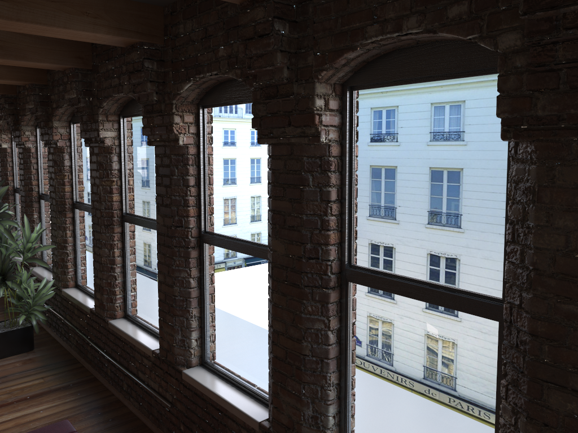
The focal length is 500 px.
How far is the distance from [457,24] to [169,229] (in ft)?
8.71

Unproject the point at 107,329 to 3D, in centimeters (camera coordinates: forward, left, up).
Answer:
(496, 180, -135)

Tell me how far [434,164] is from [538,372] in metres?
0.94

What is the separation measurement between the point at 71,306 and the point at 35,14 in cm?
372

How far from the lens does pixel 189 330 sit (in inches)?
150

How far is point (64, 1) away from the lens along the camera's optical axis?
10.4 feet

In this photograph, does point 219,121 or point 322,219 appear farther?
point 219,121

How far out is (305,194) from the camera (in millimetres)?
2653

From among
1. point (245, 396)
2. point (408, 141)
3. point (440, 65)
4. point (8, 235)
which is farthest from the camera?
point (8, 235)

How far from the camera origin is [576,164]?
5.38 ft

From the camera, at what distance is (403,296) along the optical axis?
2.41 meters

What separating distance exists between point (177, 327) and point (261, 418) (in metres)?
1.08

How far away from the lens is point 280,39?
8.16 ft

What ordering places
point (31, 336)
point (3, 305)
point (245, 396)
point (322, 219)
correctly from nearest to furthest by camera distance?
point (322, 219) → point (245, 396) → point (31, 336) → point (3, 305)

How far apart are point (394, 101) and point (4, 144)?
7.64 meters

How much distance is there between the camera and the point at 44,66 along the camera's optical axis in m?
4.62

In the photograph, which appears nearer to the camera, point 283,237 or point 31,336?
point 283,237

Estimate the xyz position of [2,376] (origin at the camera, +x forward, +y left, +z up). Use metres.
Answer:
(5.21, 2.98, -1.91)

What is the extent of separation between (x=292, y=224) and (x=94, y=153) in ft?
9.81

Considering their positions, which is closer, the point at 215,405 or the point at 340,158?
the point at 340,158

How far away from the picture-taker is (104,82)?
4537 mm

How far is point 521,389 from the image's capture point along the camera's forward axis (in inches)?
72.2

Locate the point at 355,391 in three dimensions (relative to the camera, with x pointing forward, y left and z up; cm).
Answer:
(268, -36, -106)
